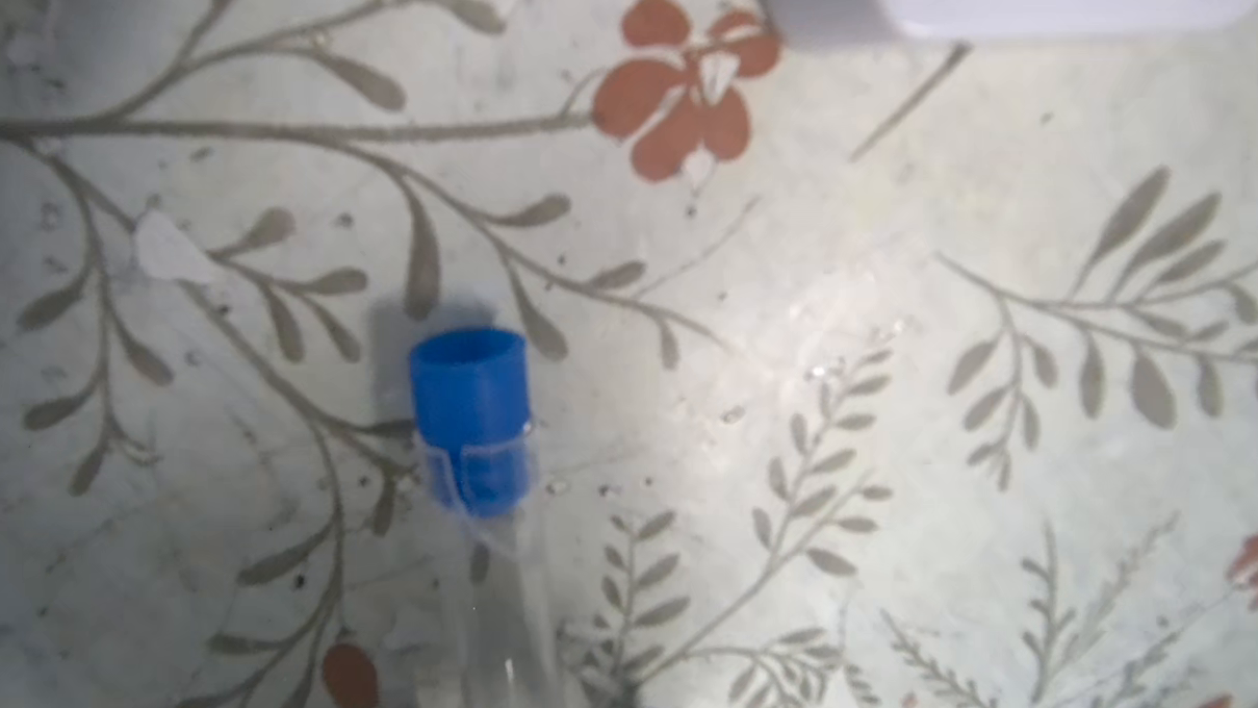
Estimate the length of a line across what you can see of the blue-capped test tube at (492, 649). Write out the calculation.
Physical size ≈ 1.2 cm
Opposite edges: (458, 653), (555, 642)
Size in pixels = √((555 - 458)² + (653 - 642)²) = 98 px
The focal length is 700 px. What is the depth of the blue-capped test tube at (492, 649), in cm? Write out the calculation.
Depth = focal length × physical size / size in pixels = 700 × 1.2 / 98 = 8.6 cm
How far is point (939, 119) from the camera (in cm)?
7.7
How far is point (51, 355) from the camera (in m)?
0.078
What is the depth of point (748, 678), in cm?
9.7
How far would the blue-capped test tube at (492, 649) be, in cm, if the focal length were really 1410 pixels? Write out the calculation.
Depth = focal length × physical size / size in pixels = 1410 × 1.2 / 98 = 17.3 cm
